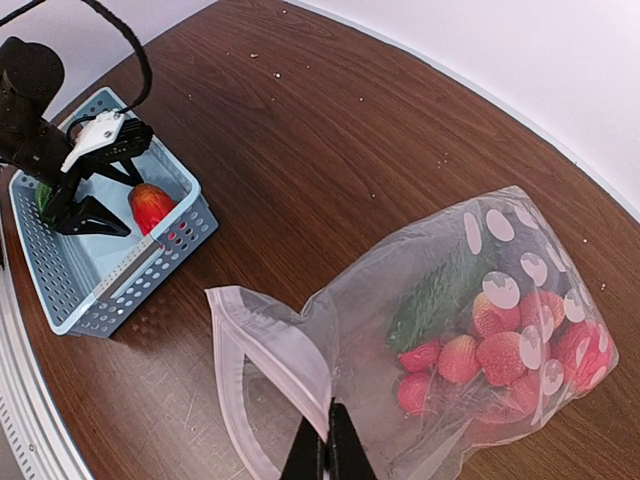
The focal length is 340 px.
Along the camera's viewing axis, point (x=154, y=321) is 32.9 cm out.
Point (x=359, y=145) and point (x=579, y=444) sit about 42.2 cm from each other.
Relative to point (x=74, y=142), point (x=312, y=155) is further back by 13.2 cm.
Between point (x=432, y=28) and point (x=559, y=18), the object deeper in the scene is point (x=432, y=28).
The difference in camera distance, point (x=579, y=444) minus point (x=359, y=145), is -16.4 cm.
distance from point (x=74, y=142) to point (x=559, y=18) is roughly 54.8 cm
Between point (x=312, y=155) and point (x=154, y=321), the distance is 26.3 cm.
